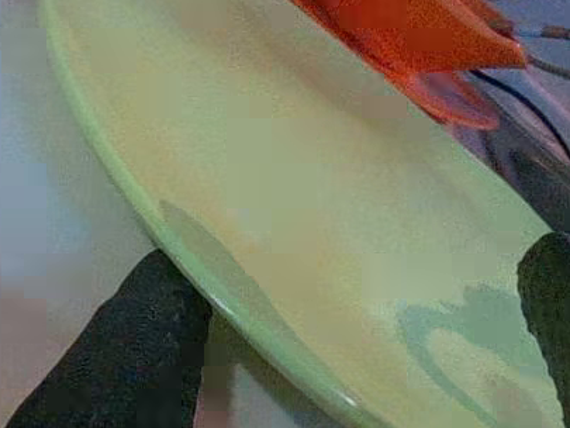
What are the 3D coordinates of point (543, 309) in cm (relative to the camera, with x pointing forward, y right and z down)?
(8.9, 4.2, 1.6)

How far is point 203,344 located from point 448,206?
0.172 metres

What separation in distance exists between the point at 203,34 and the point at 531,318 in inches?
5.40

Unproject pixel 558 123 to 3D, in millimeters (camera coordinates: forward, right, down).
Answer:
(590, 291, -97)

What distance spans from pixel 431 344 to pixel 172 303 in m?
0.092

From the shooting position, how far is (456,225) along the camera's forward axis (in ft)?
0.746

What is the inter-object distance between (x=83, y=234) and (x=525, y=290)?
8.4 centimetres

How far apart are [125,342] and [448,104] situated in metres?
0.308

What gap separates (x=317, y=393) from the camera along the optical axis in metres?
0.088

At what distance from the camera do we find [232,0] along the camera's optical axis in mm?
209

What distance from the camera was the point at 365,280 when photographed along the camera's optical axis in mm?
152

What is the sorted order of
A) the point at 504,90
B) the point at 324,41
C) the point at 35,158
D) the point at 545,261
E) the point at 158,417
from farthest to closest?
the point at 504,90 > the point at 324,41 > the point at 35,158 > the point at 545,261 > the point at 158,417

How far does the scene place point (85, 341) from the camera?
73mm

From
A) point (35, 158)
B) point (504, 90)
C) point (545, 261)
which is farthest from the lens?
point (504, 90)

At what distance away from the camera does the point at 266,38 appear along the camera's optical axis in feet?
0.711

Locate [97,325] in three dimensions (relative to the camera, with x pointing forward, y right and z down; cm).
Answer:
(7.6, -2.5, 1.5)

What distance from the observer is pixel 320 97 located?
0.737ft

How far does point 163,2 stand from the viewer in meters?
0.173

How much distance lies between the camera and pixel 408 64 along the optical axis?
0.319 metres

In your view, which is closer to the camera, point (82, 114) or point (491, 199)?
point (82, 114)

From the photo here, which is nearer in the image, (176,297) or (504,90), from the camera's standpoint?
(176,297)

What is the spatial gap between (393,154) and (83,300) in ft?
0.528
